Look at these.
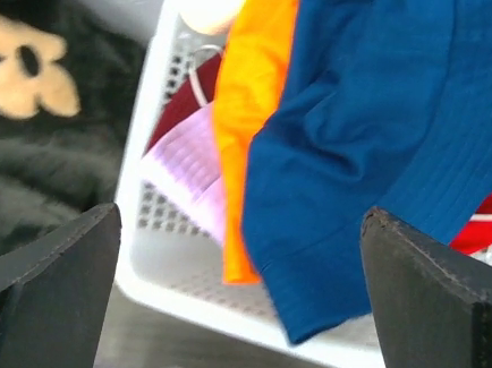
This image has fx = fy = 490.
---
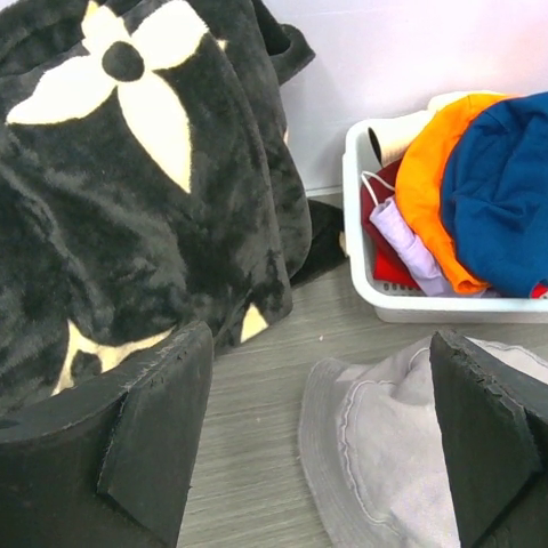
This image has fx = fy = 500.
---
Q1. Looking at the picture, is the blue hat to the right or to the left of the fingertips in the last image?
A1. right

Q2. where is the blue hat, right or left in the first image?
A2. right

